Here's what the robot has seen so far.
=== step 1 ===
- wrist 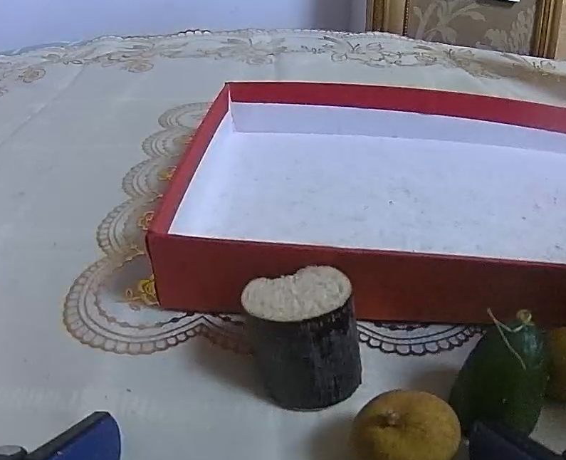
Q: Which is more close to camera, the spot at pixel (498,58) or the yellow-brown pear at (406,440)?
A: the yellow-brown pear at (406,440)
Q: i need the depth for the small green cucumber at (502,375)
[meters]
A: around 0.138 m
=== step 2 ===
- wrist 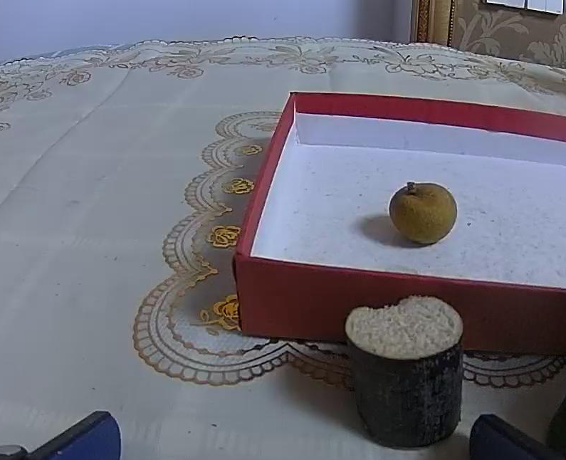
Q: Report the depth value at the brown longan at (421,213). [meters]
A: around 0.221 m
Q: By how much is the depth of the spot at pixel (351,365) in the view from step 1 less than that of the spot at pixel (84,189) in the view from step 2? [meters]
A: 0.133 m
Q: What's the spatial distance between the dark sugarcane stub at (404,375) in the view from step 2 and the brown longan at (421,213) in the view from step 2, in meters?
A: around 0.103 m
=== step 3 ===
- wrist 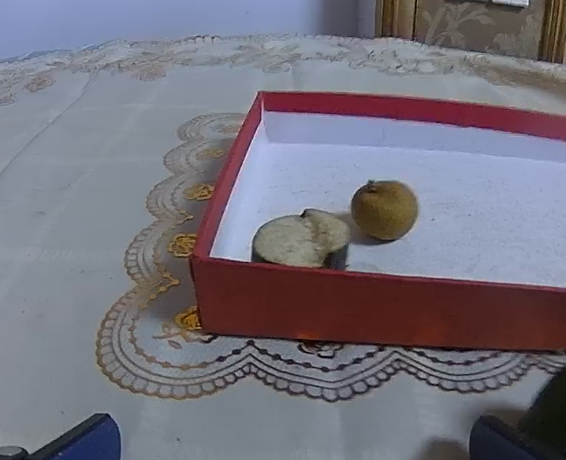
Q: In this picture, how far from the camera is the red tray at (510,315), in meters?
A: around 0.167 m
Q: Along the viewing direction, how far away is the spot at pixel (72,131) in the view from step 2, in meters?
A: around 0.375 m
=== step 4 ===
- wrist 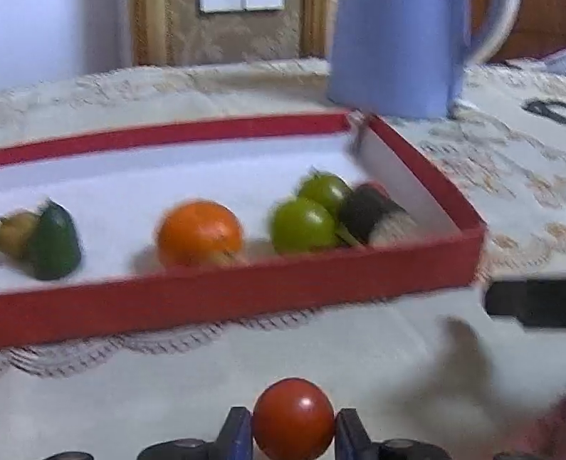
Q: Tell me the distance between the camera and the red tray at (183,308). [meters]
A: around 0.227 m
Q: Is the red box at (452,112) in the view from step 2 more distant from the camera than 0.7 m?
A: no
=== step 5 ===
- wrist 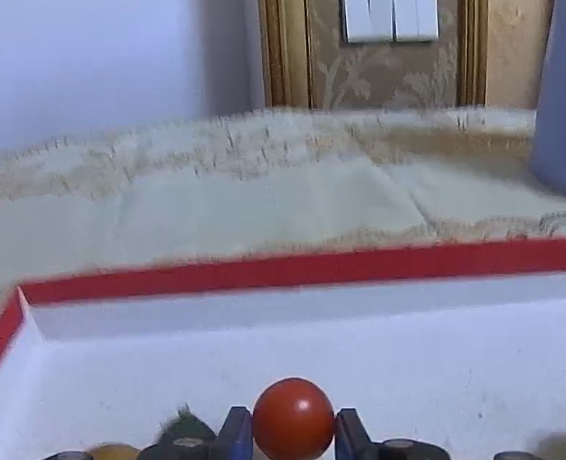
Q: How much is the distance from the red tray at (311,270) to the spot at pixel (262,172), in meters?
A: around 0.200 m
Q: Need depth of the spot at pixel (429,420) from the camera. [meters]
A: around 0.184 m
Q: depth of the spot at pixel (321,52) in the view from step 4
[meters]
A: around 1.072 m
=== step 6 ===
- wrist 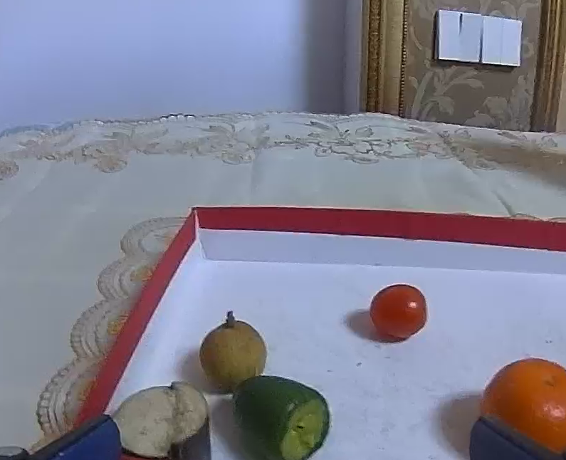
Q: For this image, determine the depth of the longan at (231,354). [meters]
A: around 0.207 m
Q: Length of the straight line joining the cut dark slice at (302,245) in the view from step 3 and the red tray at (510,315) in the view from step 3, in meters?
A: around 0.075 m
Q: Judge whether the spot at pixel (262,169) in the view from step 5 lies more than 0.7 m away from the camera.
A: no
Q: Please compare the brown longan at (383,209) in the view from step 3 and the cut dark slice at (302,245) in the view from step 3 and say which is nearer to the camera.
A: the cut dark slice
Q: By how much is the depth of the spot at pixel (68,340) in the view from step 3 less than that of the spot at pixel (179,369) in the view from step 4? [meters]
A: 0.028 m
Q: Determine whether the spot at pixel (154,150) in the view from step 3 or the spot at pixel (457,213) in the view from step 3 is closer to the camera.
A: the spot at pixel (457,213) in the view from step 3
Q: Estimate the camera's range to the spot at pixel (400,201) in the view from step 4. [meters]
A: around 0.345 m
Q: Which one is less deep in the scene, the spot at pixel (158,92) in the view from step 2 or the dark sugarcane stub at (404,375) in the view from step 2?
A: the dark sugarcane stub at (404,375) in the view from step 2
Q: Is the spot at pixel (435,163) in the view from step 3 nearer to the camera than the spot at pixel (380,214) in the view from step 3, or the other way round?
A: the spot at pixel (380,214) in the view from step 3
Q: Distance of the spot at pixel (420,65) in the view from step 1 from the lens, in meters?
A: around 0.524 m
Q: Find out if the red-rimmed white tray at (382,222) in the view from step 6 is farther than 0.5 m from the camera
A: no
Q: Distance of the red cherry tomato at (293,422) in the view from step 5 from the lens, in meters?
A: around 0.134 m
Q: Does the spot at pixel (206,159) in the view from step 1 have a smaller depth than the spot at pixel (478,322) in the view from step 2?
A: no
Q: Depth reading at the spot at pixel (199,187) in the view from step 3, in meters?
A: around 0.286 m
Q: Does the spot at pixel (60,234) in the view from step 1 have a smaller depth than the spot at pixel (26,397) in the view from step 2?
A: no
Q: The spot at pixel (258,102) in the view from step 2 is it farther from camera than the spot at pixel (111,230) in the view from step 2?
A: yes
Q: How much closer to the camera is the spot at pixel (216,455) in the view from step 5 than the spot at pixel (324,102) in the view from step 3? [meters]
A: 0.224 m
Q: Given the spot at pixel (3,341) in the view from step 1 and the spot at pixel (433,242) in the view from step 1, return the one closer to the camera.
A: the spot at pixel (3,341) in the view from step 1
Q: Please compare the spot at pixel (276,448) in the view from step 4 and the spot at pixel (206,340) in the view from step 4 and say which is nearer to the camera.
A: the spot at pixel (276,448) in the view from step 4
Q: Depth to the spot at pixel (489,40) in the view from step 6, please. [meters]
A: around 0.843 m
